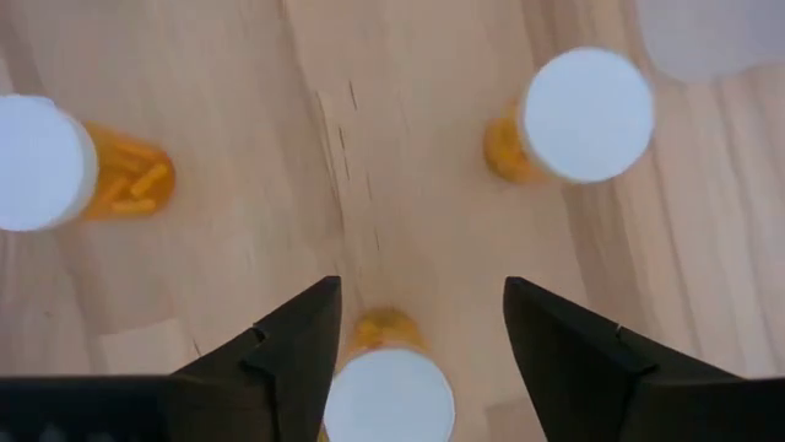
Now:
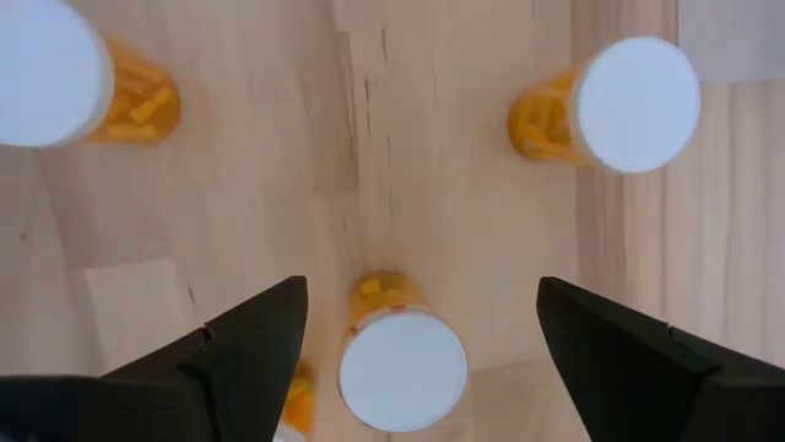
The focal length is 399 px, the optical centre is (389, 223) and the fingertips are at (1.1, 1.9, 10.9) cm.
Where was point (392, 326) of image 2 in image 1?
[370, 363]
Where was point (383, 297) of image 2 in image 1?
[373, 335]
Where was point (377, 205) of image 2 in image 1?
[365, 246]
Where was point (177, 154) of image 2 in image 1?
[175, 222]
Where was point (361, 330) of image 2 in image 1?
[340, 369]
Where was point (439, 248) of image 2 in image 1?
[432, 281]
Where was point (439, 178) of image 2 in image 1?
[423, 211]
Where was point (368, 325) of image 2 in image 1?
[349, 363]
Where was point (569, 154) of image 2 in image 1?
[531, 170]
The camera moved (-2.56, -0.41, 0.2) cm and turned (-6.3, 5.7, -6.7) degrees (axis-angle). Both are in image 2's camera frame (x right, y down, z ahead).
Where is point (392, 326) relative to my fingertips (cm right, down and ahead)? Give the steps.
Match in image 1: (370, 363)
Lens distortion: small
Without the rotation = (370, 363) rotated by (6.3, -5.7, 6.7) degrees = (318, 311)
Parallax in x = 318 − 392 = -74 px
Pixels from centre = 318 − 389 = -71 px
Depth = (focal length × move right − pixels from centre × move ahead) / parallax = (399 × (-2.56) − (-71) × 0.2) / (-74) = (-1021.44 − (-14.2)) / (-74) = -1007.24 / (-74) = 13.6 cm
Right of the camera = (x − centre x) × depth / focal length = (392 − 389) × 13.6 / 399 = 0.1 cm
Down from the camera = (y − centre y) × depth / focal length = (326 − 223) × 13.6 / 399 = 3.5 cm
Offset = (right, down, depth) − fingertips = (0.1, 3.5, 13.6) − (1.1, 1.9, 10.9) = (-1.0, 1.6, 2.7) cm
If I closed now, would that point be between the fingertips? no
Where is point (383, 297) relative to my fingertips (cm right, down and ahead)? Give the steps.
Match in image 1: (373, 335)
Lens distortion: small
Without the rotation = (373, 335) rotated by (6.3, -5.7, 6.7) degrees = (324, 285)
Parallax in x = 324 − 383 = -59 px
Pixels from centre = 324 − 389 = -65 px
Depth = (focal length × move right − pixels from centre × move ahead) / parallax = (399 × (-2.56) − (-65) × 0.2) / (-59) = (-1021.44 − (-13)) / (-59) = -1008.44 / (-59) = 17.1 cm
Right of the camera = (x − centre x) × depth / focal length = (383 − 389) × 17.1 / 399 = -0.3 cm
Down from the camera = (y − centre y) × depth / focal length = (297 − 223) × 17.1 / 399 = 3.2 cm
Offset = (right, down, depth) − fingertips = (-0.3, 3.2, 17.1) − (1.1, 1.9, 10.9) = (-1.4, 1.3, 6.2) cm
If I closed now, would that point be between the fingertips? no
